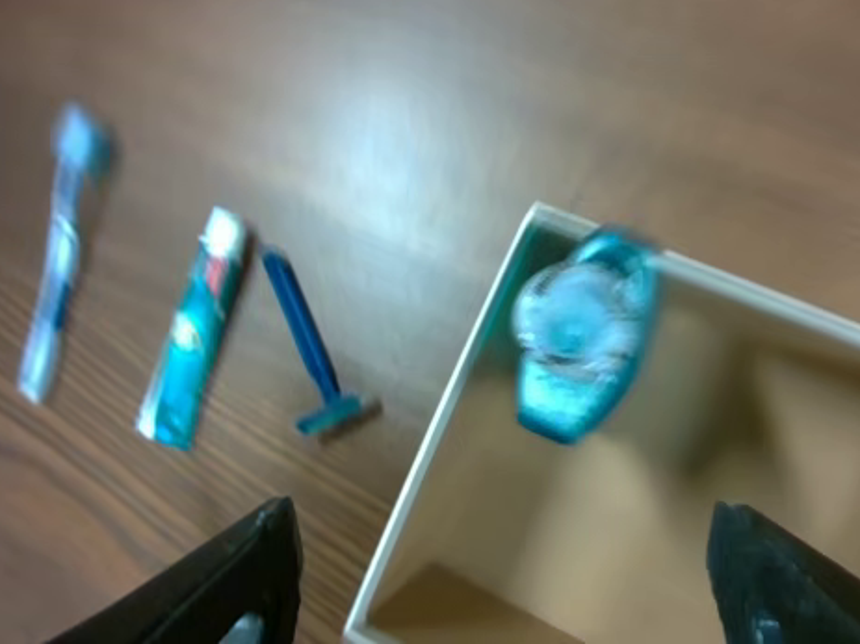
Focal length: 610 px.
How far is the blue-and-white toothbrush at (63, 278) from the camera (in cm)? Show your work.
True size: about 19.4 cm
Opposite edges: (46, 396), (87, 113)
Size in pixels = sqrt((87 - 46)^2 + (396 - 113)^2) = 286 px
Distance = focal length * true size / size in pixels = 610 * 19.4 / 286 = 41.4 cm
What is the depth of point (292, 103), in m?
0.39
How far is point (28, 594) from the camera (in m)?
0.37
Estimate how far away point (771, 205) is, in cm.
32.7
